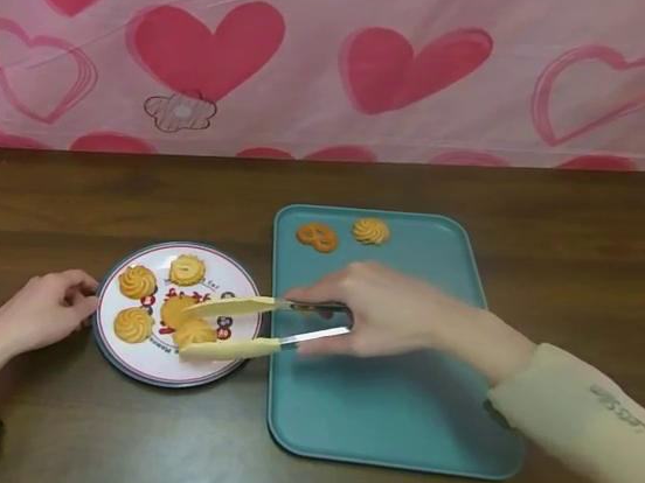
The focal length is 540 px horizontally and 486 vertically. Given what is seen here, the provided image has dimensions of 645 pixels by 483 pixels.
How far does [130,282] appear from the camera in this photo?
56.9 cm

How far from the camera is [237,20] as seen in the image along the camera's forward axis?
505 mm

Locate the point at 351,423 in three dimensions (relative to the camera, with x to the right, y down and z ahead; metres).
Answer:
(0.022, 0.182, 0.540)

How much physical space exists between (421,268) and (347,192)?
0.148 metres

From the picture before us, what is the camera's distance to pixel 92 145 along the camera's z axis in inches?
26.87

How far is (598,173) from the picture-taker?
0.853 m

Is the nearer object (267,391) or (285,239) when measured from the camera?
(267,391)

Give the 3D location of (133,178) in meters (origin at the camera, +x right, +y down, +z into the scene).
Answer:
(-0.246, -0.091, 0.685)

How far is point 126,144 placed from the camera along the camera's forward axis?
691 millimetres

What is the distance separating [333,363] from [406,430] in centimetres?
8.4

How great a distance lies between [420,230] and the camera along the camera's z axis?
2.266 feet

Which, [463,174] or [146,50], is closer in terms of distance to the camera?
[146,50]

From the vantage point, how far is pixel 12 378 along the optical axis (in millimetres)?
502

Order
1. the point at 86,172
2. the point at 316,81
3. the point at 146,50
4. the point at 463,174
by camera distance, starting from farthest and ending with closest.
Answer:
1. the point at 463,174
2. the point at 86,172
3. the point at 316,81
4. the point at 146,50

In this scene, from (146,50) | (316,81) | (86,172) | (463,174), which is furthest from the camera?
(463,174)

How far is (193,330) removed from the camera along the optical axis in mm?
530

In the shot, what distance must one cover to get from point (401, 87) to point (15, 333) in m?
0.490

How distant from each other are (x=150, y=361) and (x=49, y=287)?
130mm

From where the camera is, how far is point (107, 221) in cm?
62.1

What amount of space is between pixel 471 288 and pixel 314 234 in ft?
0.568

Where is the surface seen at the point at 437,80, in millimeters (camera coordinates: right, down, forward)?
(124, -199, 632)

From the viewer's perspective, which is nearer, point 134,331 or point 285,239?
point 134,331

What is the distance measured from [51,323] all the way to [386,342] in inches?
11.36
